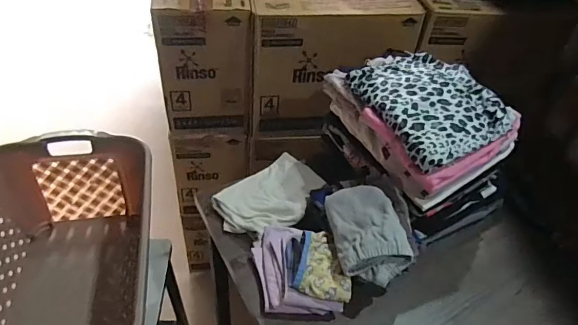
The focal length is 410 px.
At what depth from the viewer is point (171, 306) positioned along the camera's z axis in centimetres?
133.3

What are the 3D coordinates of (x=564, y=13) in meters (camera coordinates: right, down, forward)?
(0.692, -0.374, 1.042)

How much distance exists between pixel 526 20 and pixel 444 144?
62.6 cm

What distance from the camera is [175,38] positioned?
0.912 meters

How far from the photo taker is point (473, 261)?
79.2 centimetres

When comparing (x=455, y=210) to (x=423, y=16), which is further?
(x=423, y=16)

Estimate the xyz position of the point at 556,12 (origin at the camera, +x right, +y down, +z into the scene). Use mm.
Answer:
(672, -377, 1045)

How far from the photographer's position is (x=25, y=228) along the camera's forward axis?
100.6 centimetres

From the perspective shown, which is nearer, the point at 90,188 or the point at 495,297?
the point at 495,297

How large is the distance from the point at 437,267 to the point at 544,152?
3.078ft

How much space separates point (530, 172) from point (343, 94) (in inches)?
40.50

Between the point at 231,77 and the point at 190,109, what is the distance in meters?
0.146

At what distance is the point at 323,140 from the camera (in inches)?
38.97

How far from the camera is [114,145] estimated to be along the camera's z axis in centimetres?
98.5

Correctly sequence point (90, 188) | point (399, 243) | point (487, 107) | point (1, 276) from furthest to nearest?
1. point (90, 188)
2. point (1, 276)
3. point (487, 107)
4. point (399, 243)

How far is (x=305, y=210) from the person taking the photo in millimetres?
817

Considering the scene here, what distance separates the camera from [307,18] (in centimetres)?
90.8

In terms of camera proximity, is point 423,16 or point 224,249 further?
point 423,16

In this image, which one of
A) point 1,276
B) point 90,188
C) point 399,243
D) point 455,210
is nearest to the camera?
point 399,243

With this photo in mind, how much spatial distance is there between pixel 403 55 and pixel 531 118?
584 millimetres

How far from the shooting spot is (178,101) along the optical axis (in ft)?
3.383

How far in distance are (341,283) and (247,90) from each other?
553 mm

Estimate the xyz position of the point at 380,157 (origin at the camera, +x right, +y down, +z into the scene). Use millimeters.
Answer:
(169, -9, 758)
